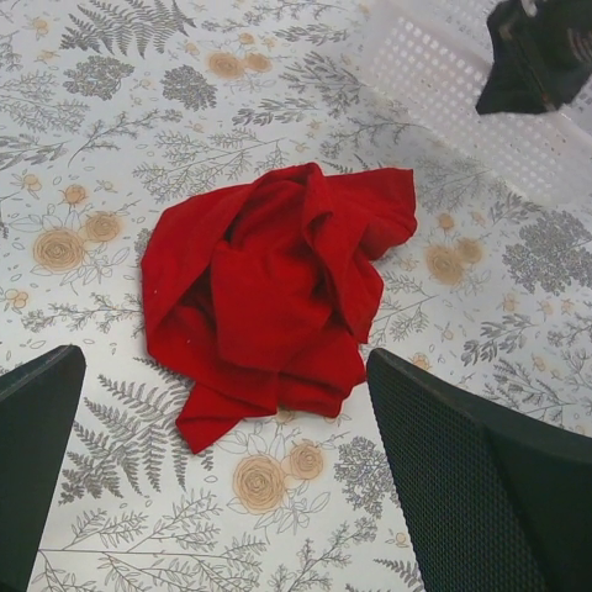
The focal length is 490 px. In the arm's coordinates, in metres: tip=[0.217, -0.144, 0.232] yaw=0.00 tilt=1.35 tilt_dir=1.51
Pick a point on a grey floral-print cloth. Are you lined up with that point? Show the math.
Grey floral-print cloth: pixel (22, 136)
Where the gripper would land if lowered straight down: (140, 461)
Gap right in the picture ~ -0.128 m
Gap up in the picture ~ 0.268 m
Picture right, in the arm's axes = (cos(yaw), sin(yaw)) = (cos(0.00), sin(0.00)) = (1.000, 0.000)
Picture up, in the arm's axes = (-sin(yaw), cos(yaw)) = (0.000, 1.000)
Move = gap right * picture right + gap up * picture up = -0.128 * (1.000, 0.000) + 0.268 * (0.000, 1.000) = (-0.128, 0.268) m
New position = tip + move = (0.217, -0.144) + (-0.128, 0.268) = (0.089, 0.124) m
Length of the move = sqrt((-0.128)**2 + 0.268**2) = 0.297 m
Lined up (within 0.02 m)? 0.297 >= 0.02, so no
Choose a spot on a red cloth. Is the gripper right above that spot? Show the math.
Red cloth: pixel (264, 286)
Where the gripper would land if lowered straight down: (140, 461)
Gap right in the picture ~ 0.067 m
Gap up in the picture ~ 0.109 m
Picture right, in the arm's axes = (cos(yaw), sin(yaw)) = (cos(0.00), sin(0.00)) = (1.000, 0.000)
Picture up, in the arm's axes = (-sin(yaw), cos(yaw)) = (0.000, 1.000)
Move = gap right * picture right + gap up * picture up = 0.067 * (1.000, 0.000) + 0.109 * (0.000, 1.000) = (0.067, 0.109) m
New position = tip + move = (0.217, -0.144) + (0.067, 0.109) = (0.284, -0.035) m
Length of the move = sqrt(0.067**2 + 0.109**2) = 0.128 m
Lined up (within 0.02 m)? 0.128 >= 0.02, so no
